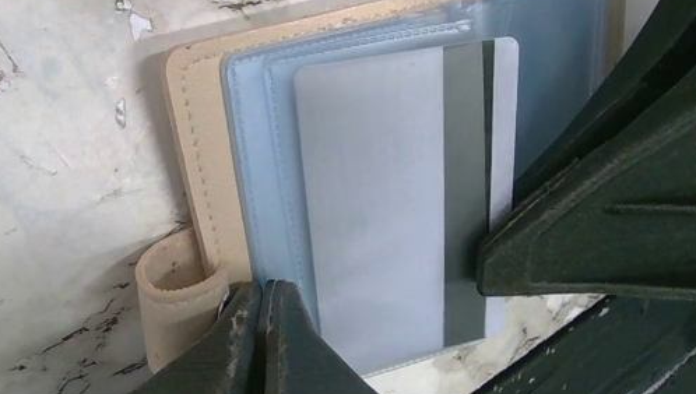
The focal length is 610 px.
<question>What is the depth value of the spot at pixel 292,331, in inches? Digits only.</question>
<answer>4.1</answer>
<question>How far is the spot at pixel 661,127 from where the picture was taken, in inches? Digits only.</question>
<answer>5.5</answer>
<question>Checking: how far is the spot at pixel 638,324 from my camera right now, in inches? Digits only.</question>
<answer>11.1</answer>
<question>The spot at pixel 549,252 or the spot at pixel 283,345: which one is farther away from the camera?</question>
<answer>spot at pixel 549,252</answer>
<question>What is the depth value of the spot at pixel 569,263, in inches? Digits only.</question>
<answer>6.2</answer>
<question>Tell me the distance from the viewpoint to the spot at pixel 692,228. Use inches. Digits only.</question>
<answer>6.2</answer>
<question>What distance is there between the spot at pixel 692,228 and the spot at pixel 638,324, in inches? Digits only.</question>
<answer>5.6</answer>
